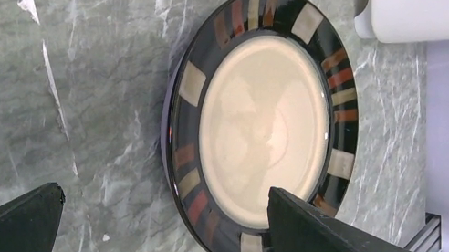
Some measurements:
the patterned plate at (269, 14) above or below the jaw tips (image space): above
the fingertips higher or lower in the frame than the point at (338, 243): higher
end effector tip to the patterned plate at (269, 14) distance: 19.2 cm
